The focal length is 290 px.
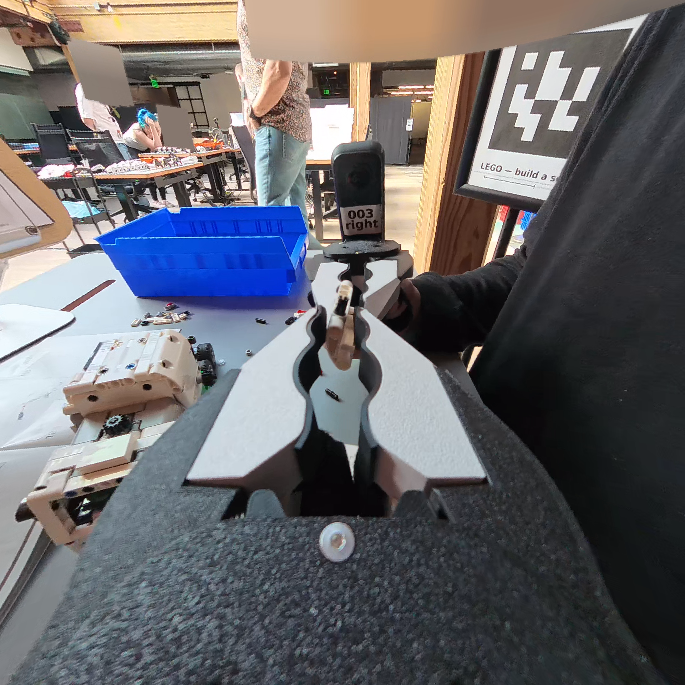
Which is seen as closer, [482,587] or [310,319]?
[482,587]

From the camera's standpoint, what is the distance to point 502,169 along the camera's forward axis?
0.56 meters

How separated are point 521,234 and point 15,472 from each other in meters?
2.53

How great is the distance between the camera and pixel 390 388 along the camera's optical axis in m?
0.09

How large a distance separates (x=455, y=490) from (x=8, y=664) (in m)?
0.26

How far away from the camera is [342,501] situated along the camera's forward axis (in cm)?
20.2

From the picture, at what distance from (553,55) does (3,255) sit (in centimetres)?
81.0

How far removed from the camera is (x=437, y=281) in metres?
0.35

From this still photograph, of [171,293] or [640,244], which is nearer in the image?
[640,244]

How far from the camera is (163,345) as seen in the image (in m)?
0.22

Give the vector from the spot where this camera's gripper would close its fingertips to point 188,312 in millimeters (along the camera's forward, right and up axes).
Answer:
(290, -237, 31)

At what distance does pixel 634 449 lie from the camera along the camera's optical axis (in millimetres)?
172

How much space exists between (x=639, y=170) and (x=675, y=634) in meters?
0.27

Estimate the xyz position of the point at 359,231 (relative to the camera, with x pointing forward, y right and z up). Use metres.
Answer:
(0.286, 0.017, 0.110)

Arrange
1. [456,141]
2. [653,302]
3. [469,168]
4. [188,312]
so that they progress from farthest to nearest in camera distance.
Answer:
[456,141] > [469,168] > [188,312] > [653,302]

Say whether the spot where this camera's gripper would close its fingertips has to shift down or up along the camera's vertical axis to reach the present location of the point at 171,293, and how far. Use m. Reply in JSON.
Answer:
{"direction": "up", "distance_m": 0.069}

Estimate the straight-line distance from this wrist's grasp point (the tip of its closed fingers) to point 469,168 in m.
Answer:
0.63

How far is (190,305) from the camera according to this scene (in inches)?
18.45

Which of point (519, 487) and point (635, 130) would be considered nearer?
point (519, 487)

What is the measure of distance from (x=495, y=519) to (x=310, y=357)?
7.0cm

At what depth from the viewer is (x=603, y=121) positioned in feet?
0.70

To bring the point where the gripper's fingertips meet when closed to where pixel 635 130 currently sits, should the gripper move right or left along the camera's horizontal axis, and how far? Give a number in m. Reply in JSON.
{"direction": "right", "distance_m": 0.197}

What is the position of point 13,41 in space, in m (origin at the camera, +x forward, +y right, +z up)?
(4.980, -5.709, 5.214)

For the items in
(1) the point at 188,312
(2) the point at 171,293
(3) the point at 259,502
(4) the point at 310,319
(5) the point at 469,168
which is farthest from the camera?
(5) the point at 469,168

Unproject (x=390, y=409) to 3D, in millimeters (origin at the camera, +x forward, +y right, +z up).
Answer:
(81, 14, -19)

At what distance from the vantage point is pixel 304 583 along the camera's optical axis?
0.04m

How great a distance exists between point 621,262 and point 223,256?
451 millimetres
